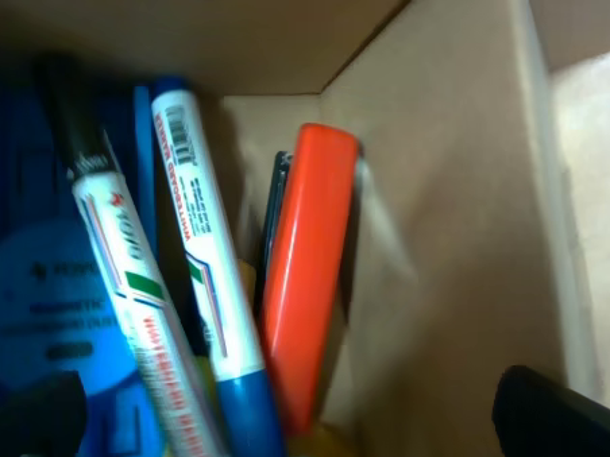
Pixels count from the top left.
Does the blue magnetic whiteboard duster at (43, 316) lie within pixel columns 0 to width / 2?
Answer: Yes.
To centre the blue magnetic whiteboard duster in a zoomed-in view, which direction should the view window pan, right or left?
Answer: Left.
